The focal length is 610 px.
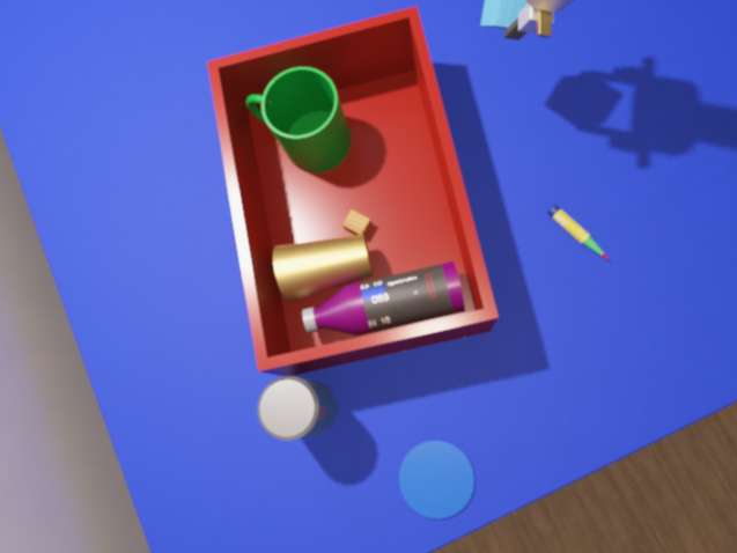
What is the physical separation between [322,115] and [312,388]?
1.261ft

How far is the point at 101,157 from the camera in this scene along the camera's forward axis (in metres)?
0.871

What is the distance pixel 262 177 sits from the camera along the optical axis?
32.69 inches

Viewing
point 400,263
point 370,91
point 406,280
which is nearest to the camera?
point 406,280

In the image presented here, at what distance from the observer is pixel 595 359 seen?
73.0cm

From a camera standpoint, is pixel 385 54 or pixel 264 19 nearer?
pixel 385 54

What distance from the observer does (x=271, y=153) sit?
2.743 ft

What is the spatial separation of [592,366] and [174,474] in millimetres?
528

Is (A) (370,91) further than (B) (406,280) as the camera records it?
Yes

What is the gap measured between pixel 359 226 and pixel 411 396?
221 millimetres

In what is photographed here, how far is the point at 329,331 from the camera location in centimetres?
77.5

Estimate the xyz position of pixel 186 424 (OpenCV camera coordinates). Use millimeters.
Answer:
(-229, 186, 776)

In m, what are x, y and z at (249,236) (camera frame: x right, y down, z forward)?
(-0.136, -0.046, 0.702)

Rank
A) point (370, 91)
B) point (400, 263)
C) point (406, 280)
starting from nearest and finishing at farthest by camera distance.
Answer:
1. point (406, 280)
2. point (400, 263)
3. point (370, 91)

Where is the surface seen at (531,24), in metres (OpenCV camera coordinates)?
(0.157, -0.242, 0.590)

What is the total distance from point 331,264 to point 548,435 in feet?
1.064

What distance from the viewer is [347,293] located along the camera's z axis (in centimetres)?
72.3

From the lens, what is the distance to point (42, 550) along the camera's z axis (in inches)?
26.27

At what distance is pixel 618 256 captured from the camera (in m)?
0.752

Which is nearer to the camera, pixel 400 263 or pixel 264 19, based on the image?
pixel 400 263

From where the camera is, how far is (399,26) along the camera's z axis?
0.735 metres

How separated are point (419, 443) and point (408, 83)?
18.55 inches

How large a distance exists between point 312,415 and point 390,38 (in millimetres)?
460
